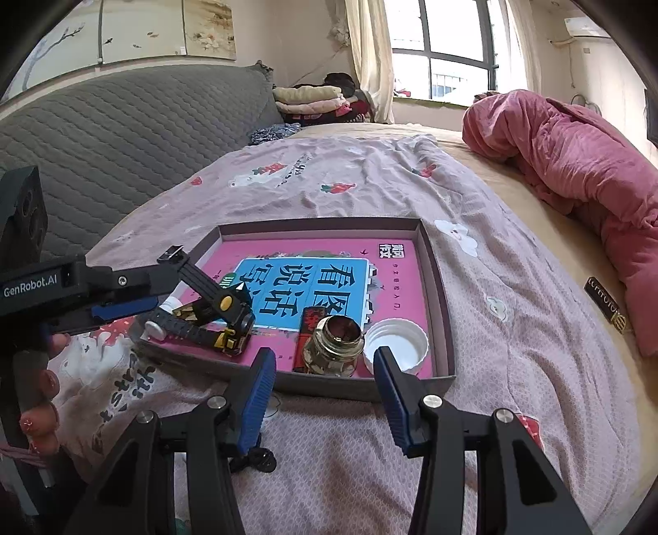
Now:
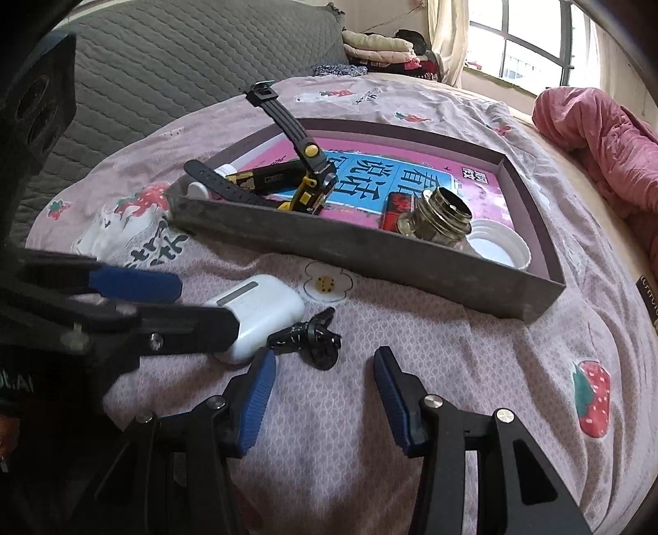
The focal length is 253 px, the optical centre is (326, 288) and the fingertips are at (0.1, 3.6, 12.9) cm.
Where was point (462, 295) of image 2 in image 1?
[365, 397]
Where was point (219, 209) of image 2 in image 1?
[171, 353]
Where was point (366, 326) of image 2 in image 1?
[293, 433]
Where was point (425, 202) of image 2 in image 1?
[315, 339]
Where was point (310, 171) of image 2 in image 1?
[227, 323]
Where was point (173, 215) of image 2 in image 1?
[139, 348]
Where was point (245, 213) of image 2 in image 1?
[191, 358]
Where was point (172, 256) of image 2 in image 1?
[147, 386]
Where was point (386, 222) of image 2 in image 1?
[299, 346]
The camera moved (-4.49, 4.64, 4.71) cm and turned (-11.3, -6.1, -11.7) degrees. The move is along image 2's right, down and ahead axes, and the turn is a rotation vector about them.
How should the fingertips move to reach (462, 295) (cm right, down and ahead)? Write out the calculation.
In image 1: (365, 397)
Lens distortion: too large to triangulate
Depth by eye: about 13.0 cm
Right of the camera: about 7.7 cm
Down from the camera: about 0.4 cm
From the fingertips = (right, down, depth) - fingertips = (7.7, 0.4, 13.0) - (0.1, 3.6, 12.9) = (7.6, -3.2, 0.1) cm
If I closed now, would that point be between the fingertips? no
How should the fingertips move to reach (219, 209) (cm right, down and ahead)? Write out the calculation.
In image 1: (171, 353)
Lens distortion: too large to triangulate
Depth by eye: about 15.5 cm
Right of the camera: about -7.3 cm
Down from the camera: about -5.4 cm
From the fingertips = (right, down, depth) - fingertips = (-7.3, -5.4, 15.5) - (0.1, 3.6, 12.9) = (-7.4, -9.0, 2.6) cm
If I closed now, would that point be between the fingertips? no
